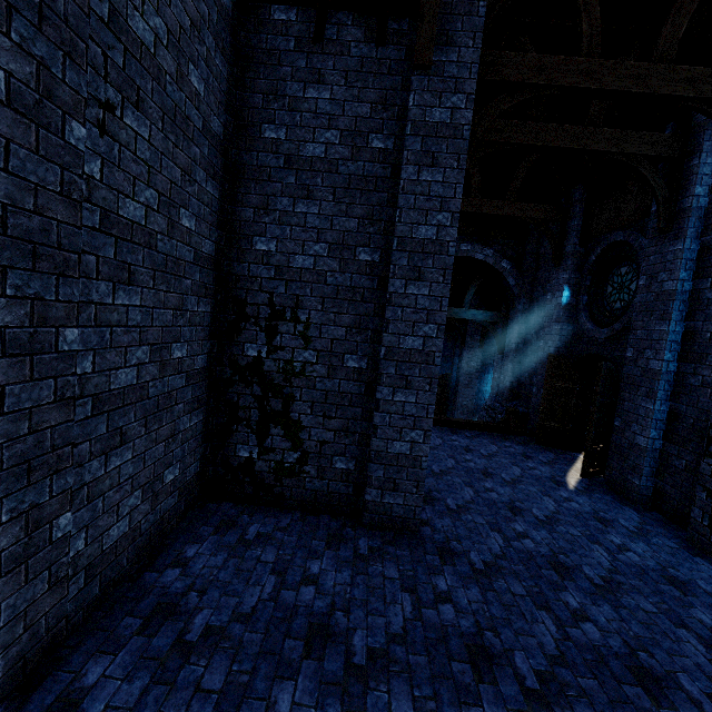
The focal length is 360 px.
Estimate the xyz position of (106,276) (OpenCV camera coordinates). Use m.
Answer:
(-2.13, -0.68, 3.03)

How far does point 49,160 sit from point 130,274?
1.07m

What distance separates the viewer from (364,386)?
527 centimetres

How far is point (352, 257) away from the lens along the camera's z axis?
512 cm

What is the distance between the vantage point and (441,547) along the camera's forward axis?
4.88 m

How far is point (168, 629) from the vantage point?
3225 mm

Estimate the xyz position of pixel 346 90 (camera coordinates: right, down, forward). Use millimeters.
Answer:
(-131, -3671, 4926)

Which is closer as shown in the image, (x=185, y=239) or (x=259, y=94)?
(x=185, y=239)

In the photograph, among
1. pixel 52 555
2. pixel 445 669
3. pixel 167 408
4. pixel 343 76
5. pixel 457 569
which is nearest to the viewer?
pixel 52 555

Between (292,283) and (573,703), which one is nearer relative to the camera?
(573,703)

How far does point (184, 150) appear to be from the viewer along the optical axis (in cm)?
397

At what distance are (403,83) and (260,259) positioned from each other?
3.11 metres

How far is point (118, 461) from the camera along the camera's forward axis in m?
3.45

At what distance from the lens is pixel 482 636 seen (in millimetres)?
3500

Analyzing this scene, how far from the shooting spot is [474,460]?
8.49 m

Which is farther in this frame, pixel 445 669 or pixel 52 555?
pixel 445 669

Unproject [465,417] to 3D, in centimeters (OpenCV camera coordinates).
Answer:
(617, 347, 2003)

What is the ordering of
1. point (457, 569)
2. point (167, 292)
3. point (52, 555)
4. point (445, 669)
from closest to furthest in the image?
point (52, 555) → point (445, 669) → point (167, 292) → point (457, 569)

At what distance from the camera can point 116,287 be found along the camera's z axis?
316 cm

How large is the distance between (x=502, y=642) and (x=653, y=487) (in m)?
5.45

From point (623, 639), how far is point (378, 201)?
228 inches

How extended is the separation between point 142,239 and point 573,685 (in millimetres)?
5631

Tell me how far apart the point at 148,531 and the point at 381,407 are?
316cm
